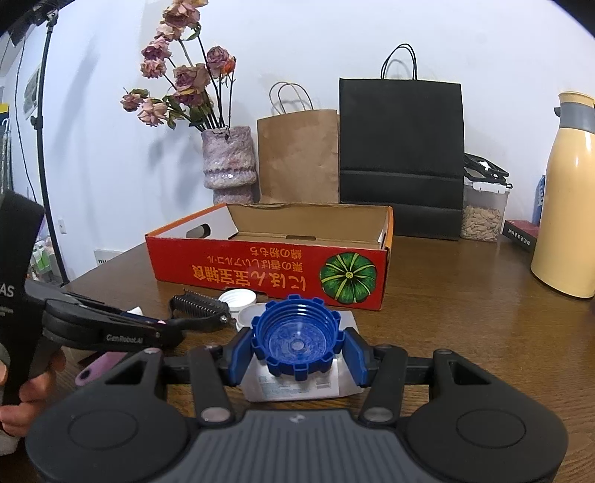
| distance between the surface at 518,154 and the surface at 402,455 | 28.8 inches |
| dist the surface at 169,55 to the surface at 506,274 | 30.7 inches |
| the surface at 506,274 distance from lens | 13.6 inches |
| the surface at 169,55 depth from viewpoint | 16.6 inches |
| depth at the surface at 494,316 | 10.0 inches |
